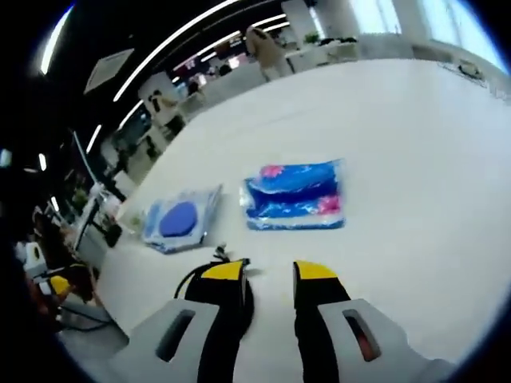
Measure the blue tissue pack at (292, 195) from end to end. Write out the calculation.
Actual span ≈ 13.2 cm
Edges: (240, 198), (341, 194)
Span in the image = √((341 - 240)² + (198 - 194)²) = 101 px
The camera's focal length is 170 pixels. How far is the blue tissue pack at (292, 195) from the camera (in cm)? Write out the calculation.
Depth = focal length · actual span / span in the image = 170 · 13.2 / 101 = 22.2 cm
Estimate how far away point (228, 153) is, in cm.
40.1
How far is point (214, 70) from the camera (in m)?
2.810
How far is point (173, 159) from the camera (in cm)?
58.8
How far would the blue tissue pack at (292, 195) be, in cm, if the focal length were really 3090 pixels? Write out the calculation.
Depth = focal length · actual span / span in the image = 3090 · 13.2 / 101 = 403.8 cm
